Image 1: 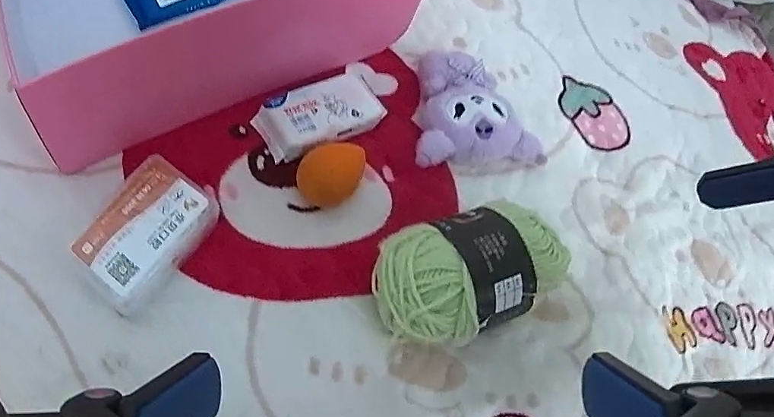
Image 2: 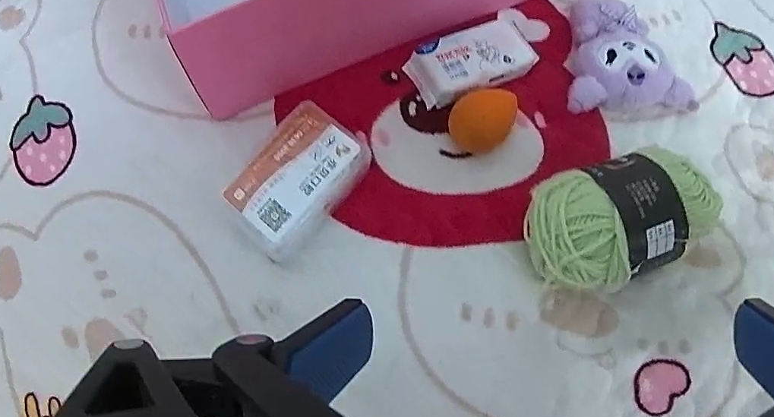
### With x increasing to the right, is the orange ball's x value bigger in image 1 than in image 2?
no

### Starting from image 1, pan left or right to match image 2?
left

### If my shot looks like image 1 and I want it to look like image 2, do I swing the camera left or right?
left

